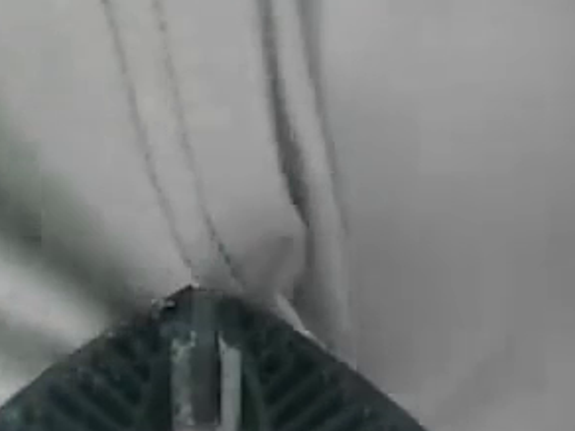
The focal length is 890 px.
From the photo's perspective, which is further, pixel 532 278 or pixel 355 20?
pixel 532 278

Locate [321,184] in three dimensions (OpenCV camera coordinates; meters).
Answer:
(0.005, -0.004, 0.124)

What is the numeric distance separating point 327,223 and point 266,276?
0.041 feet

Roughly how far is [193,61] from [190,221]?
0.02 metres

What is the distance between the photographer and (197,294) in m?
0.13

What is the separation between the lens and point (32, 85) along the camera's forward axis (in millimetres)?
117

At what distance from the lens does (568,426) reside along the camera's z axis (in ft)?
0.48

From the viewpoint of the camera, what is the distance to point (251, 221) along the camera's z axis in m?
0.13

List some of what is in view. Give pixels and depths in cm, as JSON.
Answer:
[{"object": "brown shirt", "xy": [518, 54], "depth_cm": 11.5}]

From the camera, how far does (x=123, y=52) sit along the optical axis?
114 mm

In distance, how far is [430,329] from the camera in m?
0.14

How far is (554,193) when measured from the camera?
126mm

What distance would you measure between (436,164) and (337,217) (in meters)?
0.02

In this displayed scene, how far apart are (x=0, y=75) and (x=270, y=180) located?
0.127 feet

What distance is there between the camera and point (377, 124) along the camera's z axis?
0.12 m

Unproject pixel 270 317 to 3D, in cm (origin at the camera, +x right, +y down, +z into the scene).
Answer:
(-0.2, 1.4, 12.6)

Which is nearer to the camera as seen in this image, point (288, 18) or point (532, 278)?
point (288, 18)
